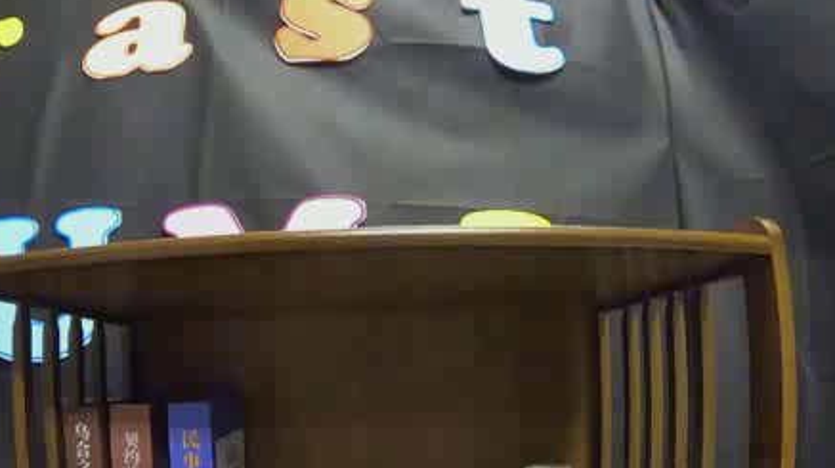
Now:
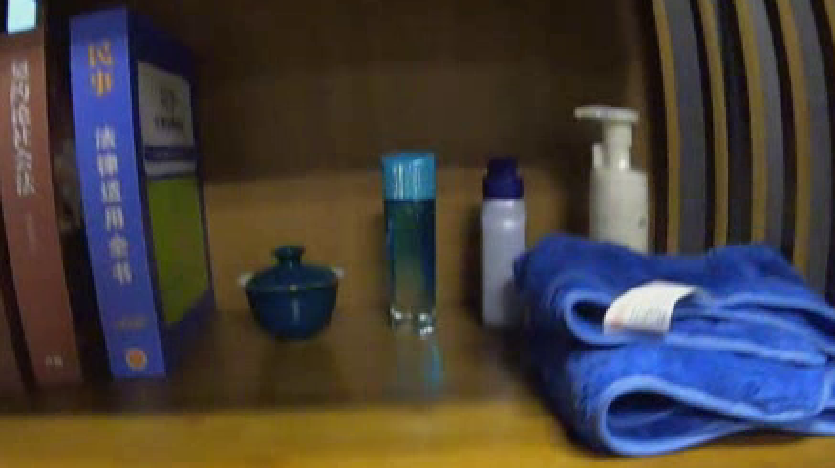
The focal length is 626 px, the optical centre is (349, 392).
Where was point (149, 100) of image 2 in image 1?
[223, 465]
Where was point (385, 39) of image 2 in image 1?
[389, 386]
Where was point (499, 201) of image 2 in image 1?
out of view
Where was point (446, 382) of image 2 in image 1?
out of view
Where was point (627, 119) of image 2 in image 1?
out of view
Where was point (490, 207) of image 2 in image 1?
out of view
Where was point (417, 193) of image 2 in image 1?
out of view
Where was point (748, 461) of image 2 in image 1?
out of view
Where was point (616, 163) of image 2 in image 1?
out of view
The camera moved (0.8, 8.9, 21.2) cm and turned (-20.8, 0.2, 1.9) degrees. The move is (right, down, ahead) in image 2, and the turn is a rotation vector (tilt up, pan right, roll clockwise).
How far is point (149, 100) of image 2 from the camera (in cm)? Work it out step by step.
Match in image 1: (223, 465)
Lens distortion: too large to triangulate
Estimated depth ≈ 37.2 cm
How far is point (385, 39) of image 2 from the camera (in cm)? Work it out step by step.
Match in image 1: (389, 386)
Lens distortion: too large to triangulate
Estimated depth ≈ 47.0 cm
